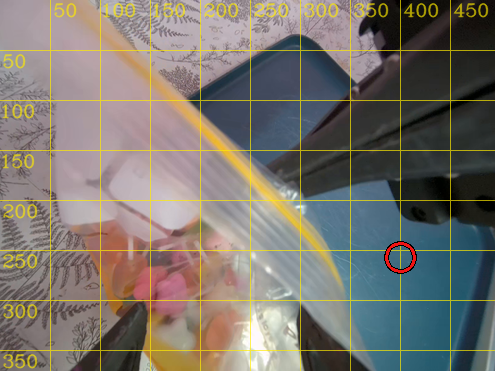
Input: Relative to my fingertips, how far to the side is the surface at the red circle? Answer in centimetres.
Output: 19.4 cm to the right or so.
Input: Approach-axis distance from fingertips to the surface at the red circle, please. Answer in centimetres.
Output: The surface at the red circle is 11.0 cm ahead.
